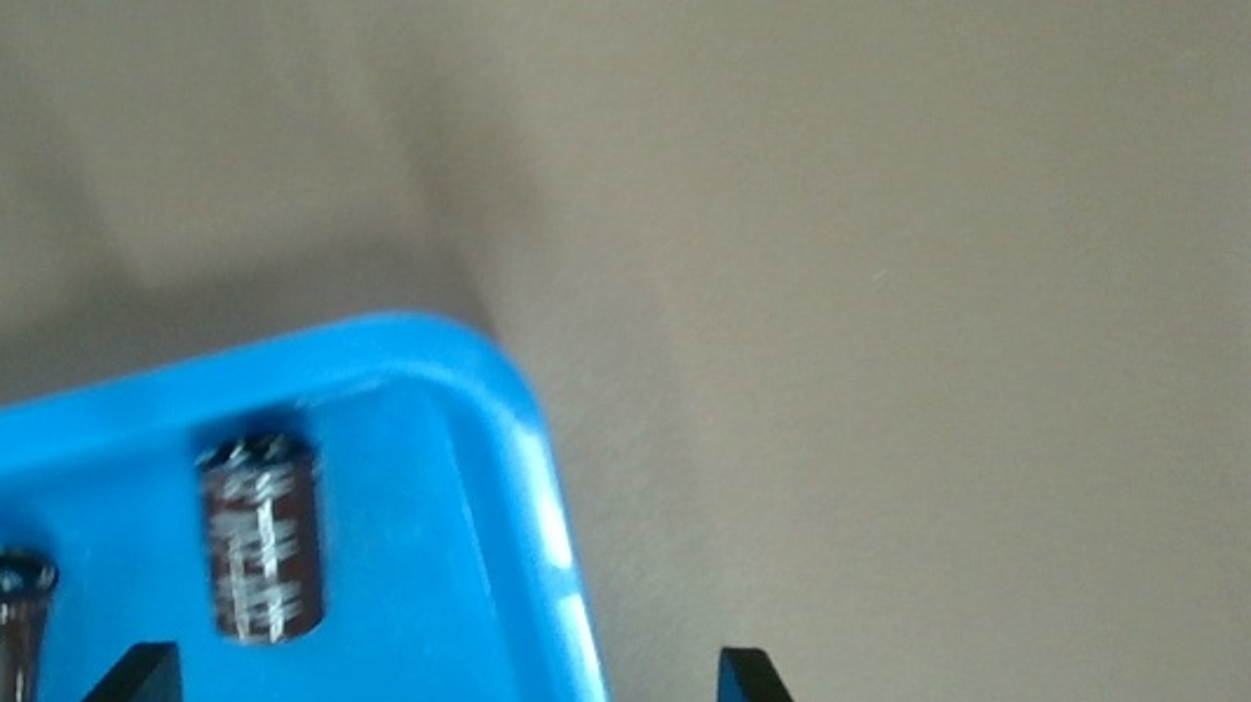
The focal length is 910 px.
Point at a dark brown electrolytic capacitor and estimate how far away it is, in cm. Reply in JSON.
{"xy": [257, 477], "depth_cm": 21.1}
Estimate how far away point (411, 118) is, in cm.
22.8
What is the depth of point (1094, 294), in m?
0.264
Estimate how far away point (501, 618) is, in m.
0.261
